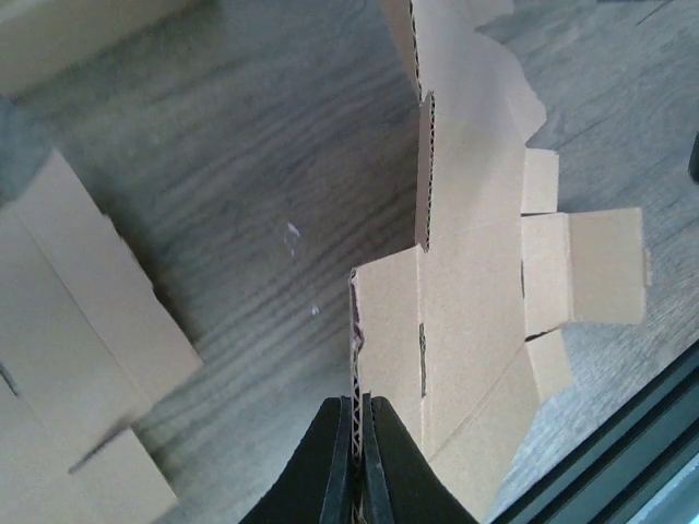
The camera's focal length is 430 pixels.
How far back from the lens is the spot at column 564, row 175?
36.0 cm.
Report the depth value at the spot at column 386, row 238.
33.4 cm.
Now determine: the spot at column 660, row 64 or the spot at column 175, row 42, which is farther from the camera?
The spot at column 660, row 64.
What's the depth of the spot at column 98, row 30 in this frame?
31.3 cm.
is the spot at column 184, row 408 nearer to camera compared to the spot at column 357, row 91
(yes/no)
Yes.
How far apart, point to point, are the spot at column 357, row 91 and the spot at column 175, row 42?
15.1 cm.
